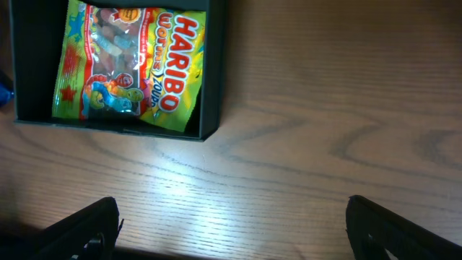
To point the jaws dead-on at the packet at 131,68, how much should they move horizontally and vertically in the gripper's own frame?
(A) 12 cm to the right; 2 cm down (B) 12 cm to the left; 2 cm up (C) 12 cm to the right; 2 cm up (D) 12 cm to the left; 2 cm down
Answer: (B) 12 cm to the left; 2 cm up
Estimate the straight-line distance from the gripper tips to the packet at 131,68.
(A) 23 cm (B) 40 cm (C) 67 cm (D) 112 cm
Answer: (A) 23 cm
